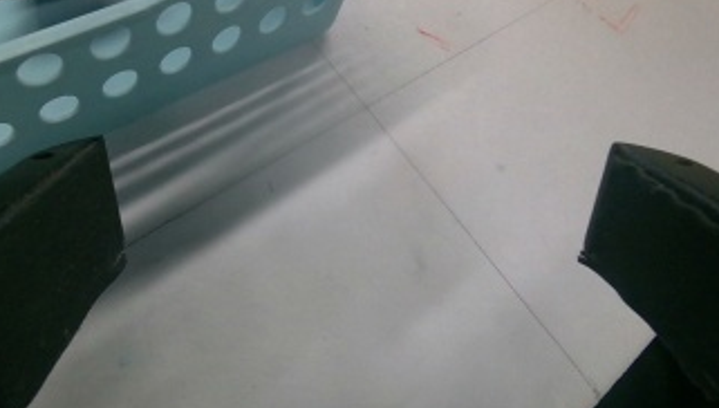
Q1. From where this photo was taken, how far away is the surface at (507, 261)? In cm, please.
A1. 14.9 centimeters

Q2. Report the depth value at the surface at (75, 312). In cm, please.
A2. 7.1 centimeters

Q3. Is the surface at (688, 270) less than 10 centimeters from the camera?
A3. yes

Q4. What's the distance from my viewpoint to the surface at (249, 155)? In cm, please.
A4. 13.9 centimeters

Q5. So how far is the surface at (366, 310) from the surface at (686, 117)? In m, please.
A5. 0.152 meters

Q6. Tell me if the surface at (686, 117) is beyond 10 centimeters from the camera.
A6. yes

